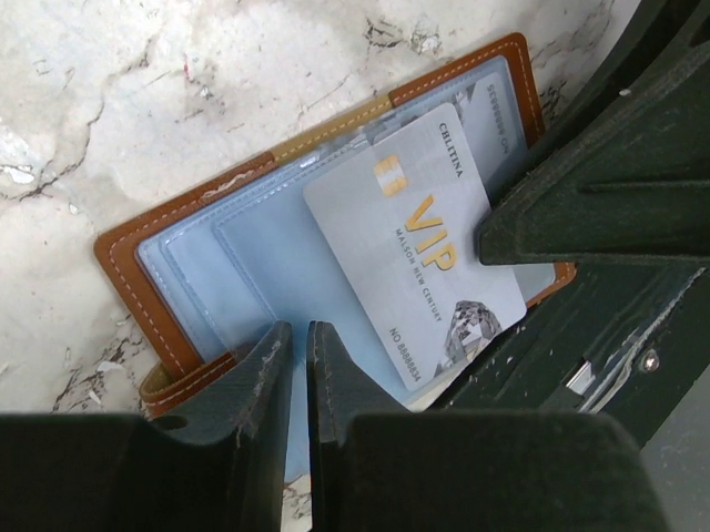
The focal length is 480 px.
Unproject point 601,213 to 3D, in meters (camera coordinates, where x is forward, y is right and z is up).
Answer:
(0.150, 0.075, 0.016)

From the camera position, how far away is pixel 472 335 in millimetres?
179

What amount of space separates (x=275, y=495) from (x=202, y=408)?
3.6 cm

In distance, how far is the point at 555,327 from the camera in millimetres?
221

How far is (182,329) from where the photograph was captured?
13.7 cm

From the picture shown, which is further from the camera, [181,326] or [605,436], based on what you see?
[181,326]

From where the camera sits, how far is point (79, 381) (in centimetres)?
13.1

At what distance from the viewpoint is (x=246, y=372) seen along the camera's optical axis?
0.099 m

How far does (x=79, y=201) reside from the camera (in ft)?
0.403

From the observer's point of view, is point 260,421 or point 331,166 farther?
point 331,166

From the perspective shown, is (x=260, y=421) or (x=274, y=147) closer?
(x=260, y=421)

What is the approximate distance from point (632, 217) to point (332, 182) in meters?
0.092

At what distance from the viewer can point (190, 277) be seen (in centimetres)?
13.6

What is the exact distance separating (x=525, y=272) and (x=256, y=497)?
5.85 inches

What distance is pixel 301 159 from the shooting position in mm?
147

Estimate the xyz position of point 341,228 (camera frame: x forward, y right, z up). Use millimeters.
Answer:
(152, -5, 12)

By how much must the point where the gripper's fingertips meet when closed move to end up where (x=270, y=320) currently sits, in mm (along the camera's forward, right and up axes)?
(0, -10, 3)

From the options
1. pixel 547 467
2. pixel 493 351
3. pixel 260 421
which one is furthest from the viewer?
pixel 493 351

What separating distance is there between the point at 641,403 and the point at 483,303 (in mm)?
143

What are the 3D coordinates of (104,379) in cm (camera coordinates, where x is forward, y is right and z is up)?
(13.4, -7.2, -3.3)

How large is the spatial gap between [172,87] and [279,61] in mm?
32

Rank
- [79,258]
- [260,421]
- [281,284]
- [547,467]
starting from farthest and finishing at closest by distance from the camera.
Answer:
[281,284] → [79,258] → [260,421] → [547,467]

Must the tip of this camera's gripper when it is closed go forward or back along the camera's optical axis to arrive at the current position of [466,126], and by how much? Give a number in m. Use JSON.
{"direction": "forward", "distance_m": 0.020}

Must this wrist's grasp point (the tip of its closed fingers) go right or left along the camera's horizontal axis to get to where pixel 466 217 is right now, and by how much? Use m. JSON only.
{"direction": "right", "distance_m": 0.055}

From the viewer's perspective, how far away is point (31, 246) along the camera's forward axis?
119 millimetres

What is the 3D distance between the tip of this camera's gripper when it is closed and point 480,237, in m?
0.066

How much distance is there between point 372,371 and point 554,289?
93 millimetres
